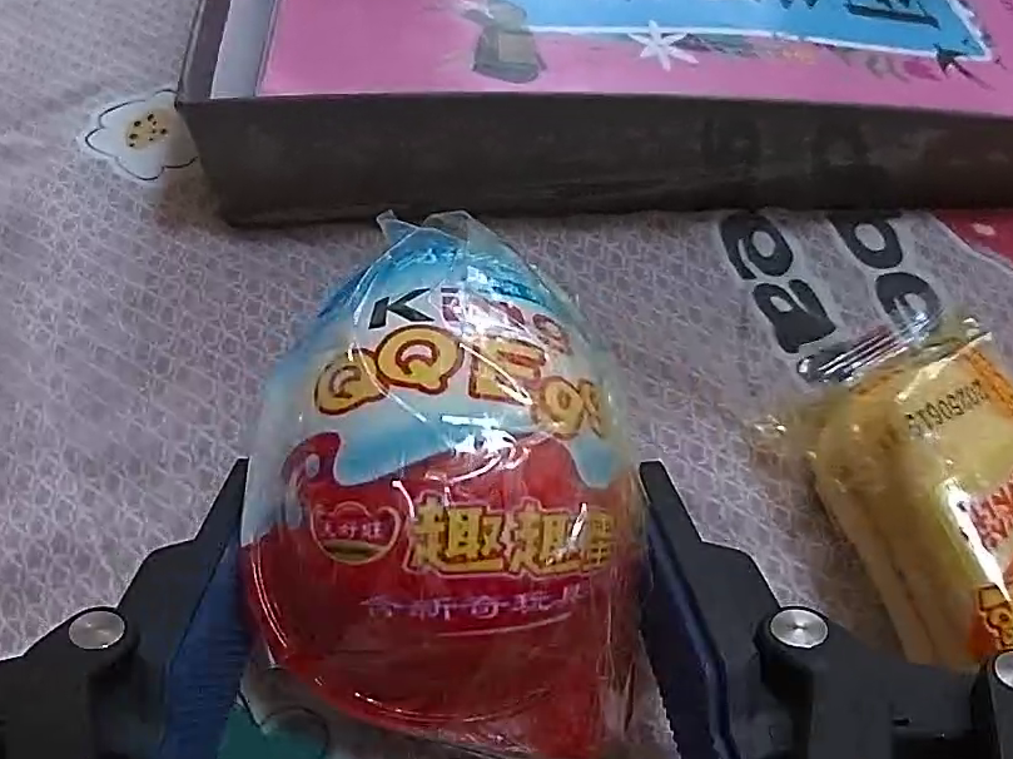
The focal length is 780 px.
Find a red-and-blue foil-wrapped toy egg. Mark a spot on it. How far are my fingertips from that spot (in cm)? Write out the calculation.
Where the fingertips would meet: at (454, 480), depth ≈ 13.1 cm
Red-and-blue foil-wrapped toy egg: at (443, 519), depth ≈ 7.8 cm
Forward = object depth − fingertip depth = 7.8 − 13.1 = -5.3 cm
Right of the fingertips ≈ -0.1 cm
Down from the fingertips ≈ -1.0 cm
Total distance = √(forward² + right² + down²) = √((-5.3)² + (-0.1)² + (-1.0)²) = 5.4 cm
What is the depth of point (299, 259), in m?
0.160
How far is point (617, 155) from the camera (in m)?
0.157
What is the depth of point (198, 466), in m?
0.129
